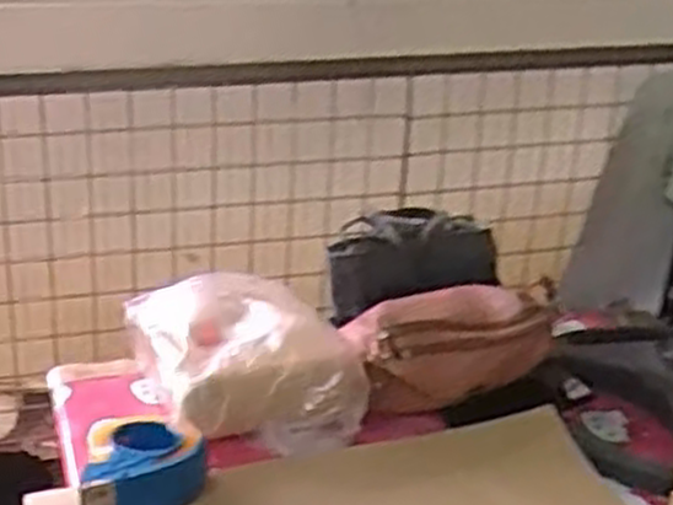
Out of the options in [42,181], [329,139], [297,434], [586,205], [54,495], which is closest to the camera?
[54,495]

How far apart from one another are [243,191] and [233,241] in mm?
69

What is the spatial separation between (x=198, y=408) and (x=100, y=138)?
387 mm

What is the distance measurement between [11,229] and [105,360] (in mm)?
223

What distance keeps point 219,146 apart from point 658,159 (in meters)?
0.65

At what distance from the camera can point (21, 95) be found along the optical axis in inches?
44.81

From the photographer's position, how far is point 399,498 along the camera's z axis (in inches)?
41.54

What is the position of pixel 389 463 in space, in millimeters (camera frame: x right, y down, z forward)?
(59, 238, 1096)

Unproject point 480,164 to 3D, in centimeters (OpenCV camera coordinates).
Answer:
(20.0, -12.4, 142.5)

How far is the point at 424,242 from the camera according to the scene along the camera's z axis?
1336mm

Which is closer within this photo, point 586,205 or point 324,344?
point 324,344

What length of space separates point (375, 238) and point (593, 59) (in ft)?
1.39

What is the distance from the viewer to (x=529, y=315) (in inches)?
47.67

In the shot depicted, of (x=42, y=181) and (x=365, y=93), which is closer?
(x=42, y=181)

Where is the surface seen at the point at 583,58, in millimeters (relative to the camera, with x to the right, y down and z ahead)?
(347, -275, 1469)

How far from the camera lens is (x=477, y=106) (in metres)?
1.40

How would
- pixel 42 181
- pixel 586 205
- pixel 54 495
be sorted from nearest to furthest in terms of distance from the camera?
pixel 54 495, pixel 42 181, pixel 586 205

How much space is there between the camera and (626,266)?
152.2 cm

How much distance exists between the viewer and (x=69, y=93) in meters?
1.17

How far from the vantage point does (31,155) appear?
1184 mm

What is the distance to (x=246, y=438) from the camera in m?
1.08

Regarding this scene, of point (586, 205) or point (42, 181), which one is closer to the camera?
point (42, 181)

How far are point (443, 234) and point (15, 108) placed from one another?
0.59 m
